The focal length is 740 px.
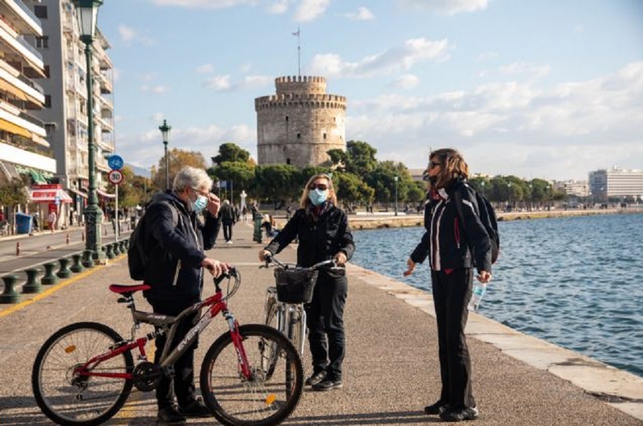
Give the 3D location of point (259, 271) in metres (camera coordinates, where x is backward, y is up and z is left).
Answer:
(-16.91, -1.32, 1.41)

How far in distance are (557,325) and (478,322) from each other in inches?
278

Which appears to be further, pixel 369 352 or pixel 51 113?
pixel 51 113

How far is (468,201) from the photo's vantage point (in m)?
5.40

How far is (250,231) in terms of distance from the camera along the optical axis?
41.1m

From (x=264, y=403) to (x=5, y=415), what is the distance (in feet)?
6.04

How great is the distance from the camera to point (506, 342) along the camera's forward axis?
26.3 feet

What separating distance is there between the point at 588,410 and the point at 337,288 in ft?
7.01

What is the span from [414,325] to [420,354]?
1.88 meters

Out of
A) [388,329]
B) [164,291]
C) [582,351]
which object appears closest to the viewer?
[164,291]

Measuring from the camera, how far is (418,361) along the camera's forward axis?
709cm

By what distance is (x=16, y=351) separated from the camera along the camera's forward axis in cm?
762

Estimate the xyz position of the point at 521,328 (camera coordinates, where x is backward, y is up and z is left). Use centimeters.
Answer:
(-1502, -233, -405)

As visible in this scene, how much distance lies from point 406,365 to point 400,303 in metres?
4.52

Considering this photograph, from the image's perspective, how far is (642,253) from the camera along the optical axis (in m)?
44.5

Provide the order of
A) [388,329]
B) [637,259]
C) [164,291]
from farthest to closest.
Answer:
[637,259] > [388,329] > [164,291]

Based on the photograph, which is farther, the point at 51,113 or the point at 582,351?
the point at 51,113

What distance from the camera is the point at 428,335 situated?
8523 mm

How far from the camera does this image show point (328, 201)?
636cm

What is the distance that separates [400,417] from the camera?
5211 mm

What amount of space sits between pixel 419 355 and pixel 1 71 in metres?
38.3

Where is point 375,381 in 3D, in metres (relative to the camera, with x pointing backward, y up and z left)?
(-6.27, -1.42, -0.46)

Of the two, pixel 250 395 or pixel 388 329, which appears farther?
pixel 388 329
